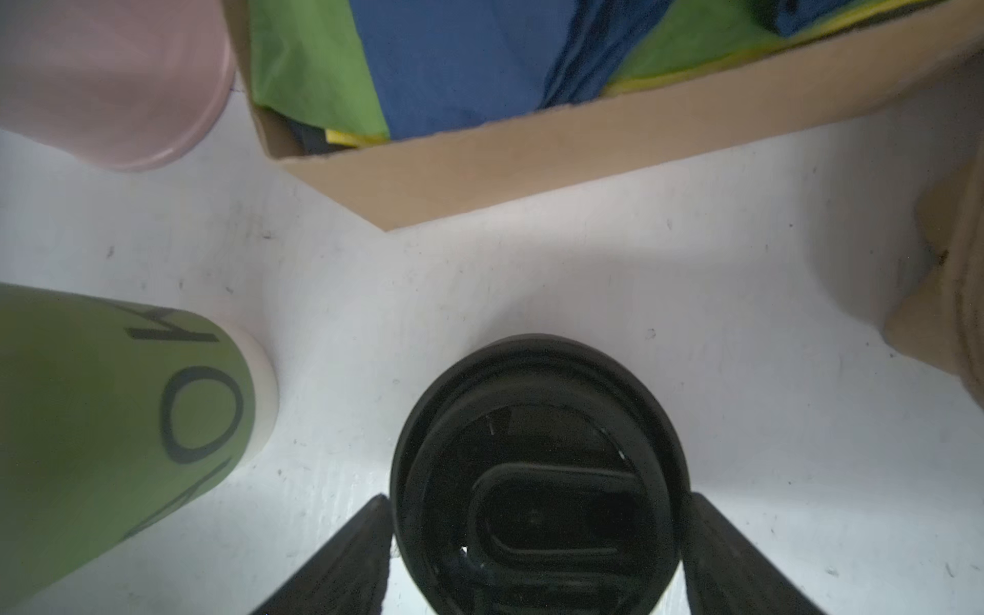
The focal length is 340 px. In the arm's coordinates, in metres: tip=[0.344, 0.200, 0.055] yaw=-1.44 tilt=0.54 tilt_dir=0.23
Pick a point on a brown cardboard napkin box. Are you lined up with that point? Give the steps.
Brown cardboard napkin box: pixel (408, 182)
Going straight down, the gripper lands at: (524, 464)
Error right in the picture ~ -0.035 m
Error up in the picture ~ 0.088 m
Picture right, in the arm's axes = (cos(yaw), sin(yaw)) = (cos(-1.44), sin(-1.44)) = (0.130, -0.991)
Picture up, in the arm's axes = (-sin(yaw), cos(yaw)) = (0.991, 0.130)
Move = error right * picture right + error up * picture up = -0.035 * (0.130, -0.991) + 0.088 * (0.991, 0.130) = (0.083, 0.046) m
Goal = tip + move = (0.344, 0.200) + (0.083, 0.046) = (0.427, 0.246) m
Distance to move = sqrt(0.083**2 + 0.046**2) = 0.095 m
Lined up (within 0.02 m)? 0.095 >= 0.02, so no
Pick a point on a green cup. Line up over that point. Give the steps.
Green cup: pixel (138, 391)
Going straight down, the gripper lands at: (524, 464)
Error right in the picture ~ -0.093 m
Error up in the picture ~ 0.031 m
Picture right, in the arm's axes = (cos(yaw), sin(yaw)) = (cos(-1.44), sin(-1.44)) = (0.130, -0.991)
Picture up, in the arm's axes = (-sin(yaw), cos(yaw)) = (0.991, 0.130)
Move = error right * picture right + error up * picture up = -0.093 * (0.130, -0.991) + 0.031 * (0.991, 0.130) = (0.019, 0.096) m
Goal = tip + move = (0.344, 0.200) + (0.019, 0.096) = (0.363, 0.296) m
Distance to move = sqrt(0.019**2 + 0.096**2) = 0.098 m
Lined up already (within 0.02 m)? 0.098 >= 0.02, so no
